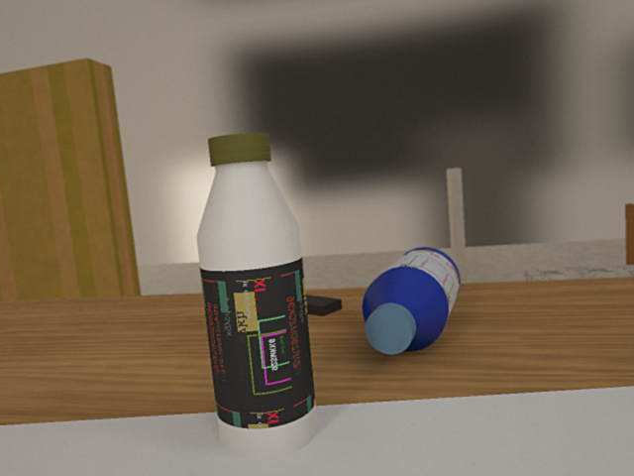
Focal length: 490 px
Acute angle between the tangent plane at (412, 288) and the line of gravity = 51 deg
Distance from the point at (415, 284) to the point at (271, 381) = 148 mm
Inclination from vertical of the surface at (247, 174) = 23 deg
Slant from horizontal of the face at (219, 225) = 67 deg
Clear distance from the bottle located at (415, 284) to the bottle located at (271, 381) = 63 mm
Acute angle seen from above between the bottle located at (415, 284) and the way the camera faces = 22 deg
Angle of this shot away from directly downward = 83 deg
